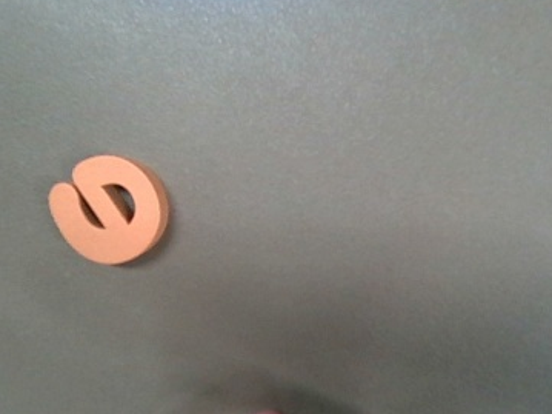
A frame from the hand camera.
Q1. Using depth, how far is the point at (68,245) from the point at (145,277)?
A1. roughly 21 millimetres

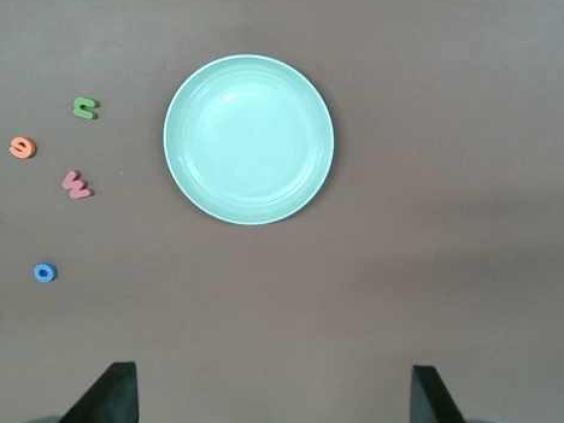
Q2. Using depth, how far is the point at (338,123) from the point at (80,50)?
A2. roughly 316 millimetres

